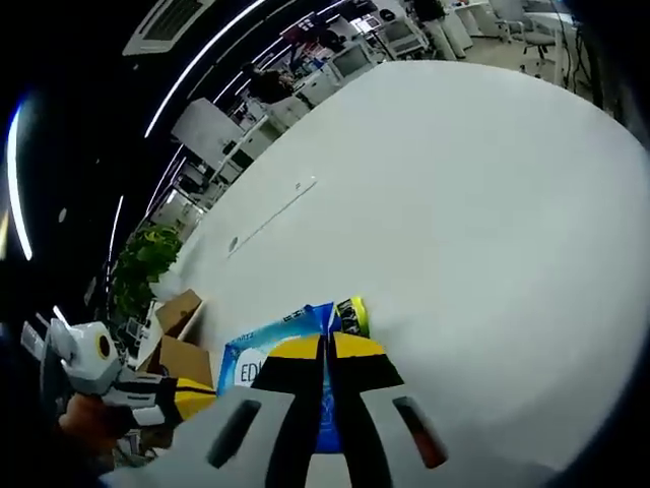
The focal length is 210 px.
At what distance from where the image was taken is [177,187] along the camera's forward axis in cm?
484.1

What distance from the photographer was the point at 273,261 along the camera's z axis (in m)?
0.317

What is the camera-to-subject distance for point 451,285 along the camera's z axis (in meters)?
0.140

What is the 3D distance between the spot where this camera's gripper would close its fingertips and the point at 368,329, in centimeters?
4.5

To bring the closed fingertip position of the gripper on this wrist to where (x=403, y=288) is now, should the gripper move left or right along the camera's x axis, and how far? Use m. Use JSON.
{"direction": "right", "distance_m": 0.053}

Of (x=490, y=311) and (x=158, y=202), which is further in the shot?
(x=158, y=202)

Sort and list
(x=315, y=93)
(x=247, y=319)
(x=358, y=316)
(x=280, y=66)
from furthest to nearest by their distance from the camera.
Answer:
(x=280, y=66)
(x=315, y=93)
(x=247, y=319)
(x=358, y=316)

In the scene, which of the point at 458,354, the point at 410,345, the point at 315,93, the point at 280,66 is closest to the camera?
the point at 458,354

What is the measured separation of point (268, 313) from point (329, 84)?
2850 mm

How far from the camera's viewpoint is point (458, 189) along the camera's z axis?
6.94 inches

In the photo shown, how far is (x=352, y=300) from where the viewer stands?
0.598ft

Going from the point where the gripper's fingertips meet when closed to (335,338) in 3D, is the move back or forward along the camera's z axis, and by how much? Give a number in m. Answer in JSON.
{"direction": "back", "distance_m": 0.023}

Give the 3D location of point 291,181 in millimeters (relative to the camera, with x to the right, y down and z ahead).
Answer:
(-73, -126, 445)

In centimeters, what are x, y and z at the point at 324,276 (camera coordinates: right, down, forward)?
(-0.2, 3.9, 23.4)

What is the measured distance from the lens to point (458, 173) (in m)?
0.185

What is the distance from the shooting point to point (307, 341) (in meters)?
0.101

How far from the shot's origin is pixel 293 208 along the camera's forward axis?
1.211 feet

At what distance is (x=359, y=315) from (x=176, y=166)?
6548mm

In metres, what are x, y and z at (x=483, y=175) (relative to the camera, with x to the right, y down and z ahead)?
(0.156, -0.064, 0.162)

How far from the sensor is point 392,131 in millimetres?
305

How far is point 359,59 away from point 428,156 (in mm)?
2166

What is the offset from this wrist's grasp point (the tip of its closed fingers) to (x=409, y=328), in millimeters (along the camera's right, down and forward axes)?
(52, 12, 17)

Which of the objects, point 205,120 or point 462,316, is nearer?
point 462,316

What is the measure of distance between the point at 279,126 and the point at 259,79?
2.681 feet

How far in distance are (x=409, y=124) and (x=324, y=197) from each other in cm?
18.3

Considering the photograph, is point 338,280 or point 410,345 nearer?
point 410,345

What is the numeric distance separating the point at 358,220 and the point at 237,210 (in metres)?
0.493
